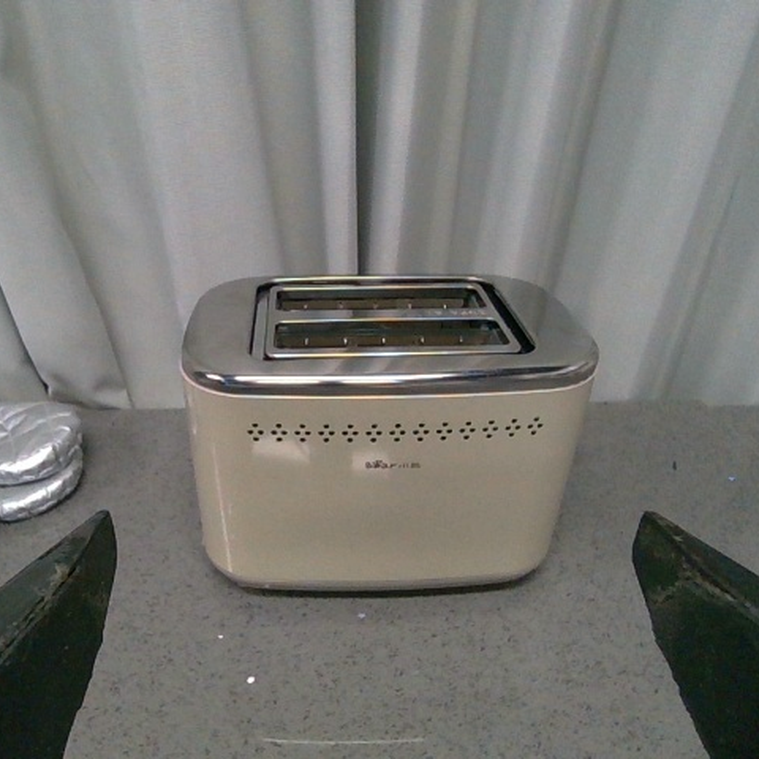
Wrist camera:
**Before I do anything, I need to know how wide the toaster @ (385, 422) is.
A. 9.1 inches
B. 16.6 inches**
A

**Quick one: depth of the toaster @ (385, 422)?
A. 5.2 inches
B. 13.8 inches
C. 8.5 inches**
B

